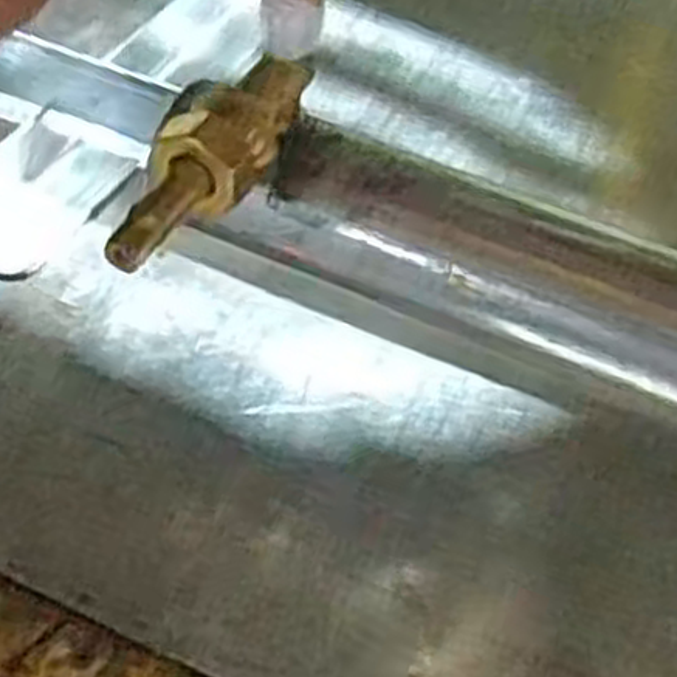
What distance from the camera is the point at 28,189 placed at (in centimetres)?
36.5

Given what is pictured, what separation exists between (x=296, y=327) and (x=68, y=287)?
6.9 centimetres

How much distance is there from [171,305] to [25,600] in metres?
0.103

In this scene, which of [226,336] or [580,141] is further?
[580,141]

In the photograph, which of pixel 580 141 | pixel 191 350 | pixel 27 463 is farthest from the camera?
pixel 580 141

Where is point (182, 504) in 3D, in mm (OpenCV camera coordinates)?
(-40, 42, 297)

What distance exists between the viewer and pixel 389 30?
46.8cm

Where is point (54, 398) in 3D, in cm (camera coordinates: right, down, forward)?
(-7.7, 1.6, 31.7)

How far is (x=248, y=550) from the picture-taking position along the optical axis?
289mm

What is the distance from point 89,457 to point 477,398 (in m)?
0.109

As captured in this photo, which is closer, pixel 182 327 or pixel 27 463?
pixel 27 463

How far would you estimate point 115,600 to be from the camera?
0.275 metres

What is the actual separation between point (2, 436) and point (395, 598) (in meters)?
0.111

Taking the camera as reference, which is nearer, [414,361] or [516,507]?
[516,507]

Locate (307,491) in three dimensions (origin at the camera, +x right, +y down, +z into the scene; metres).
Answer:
(-0.008, 0.040, 0.304)

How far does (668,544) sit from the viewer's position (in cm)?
30.9

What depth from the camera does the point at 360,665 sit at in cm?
27.0

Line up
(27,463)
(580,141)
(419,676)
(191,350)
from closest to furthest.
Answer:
(419,676)
(27,463)
(191,350)
(580,141)

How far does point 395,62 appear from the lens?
1.481 ft

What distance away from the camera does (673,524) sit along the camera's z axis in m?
0.312

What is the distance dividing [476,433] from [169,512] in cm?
8.7

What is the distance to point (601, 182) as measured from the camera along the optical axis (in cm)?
41.1

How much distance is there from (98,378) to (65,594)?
0.068m
